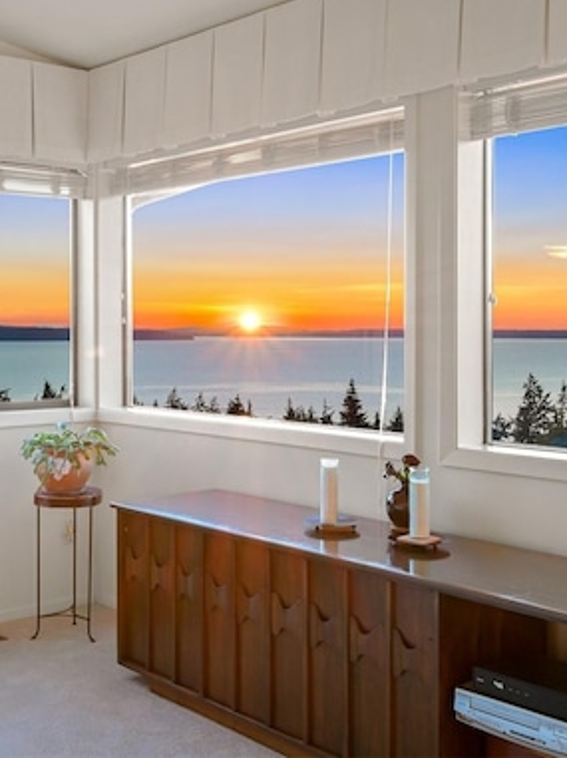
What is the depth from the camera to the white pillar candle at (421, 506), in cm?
290.8
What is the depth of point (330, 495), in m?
3.160
